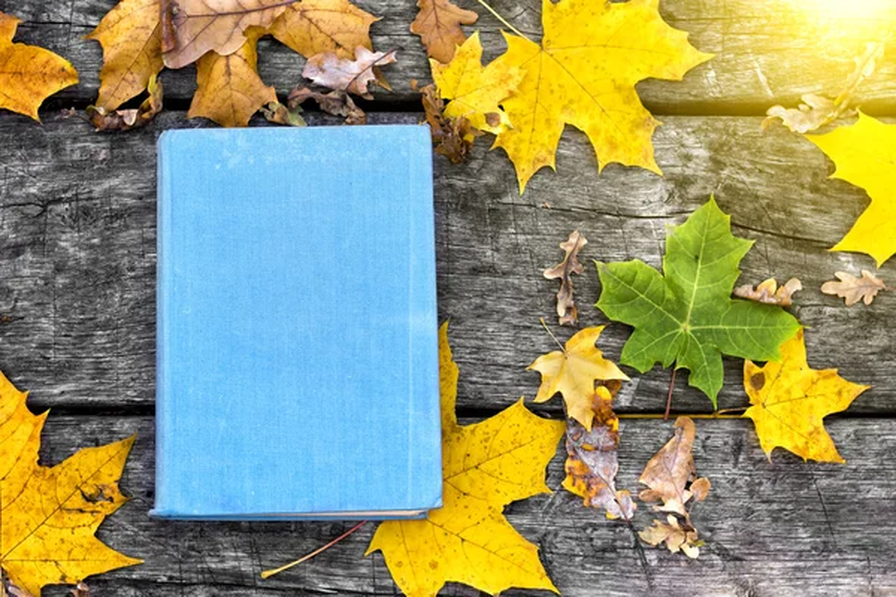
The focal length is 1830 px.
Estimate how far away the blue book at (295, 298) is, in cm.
99.3
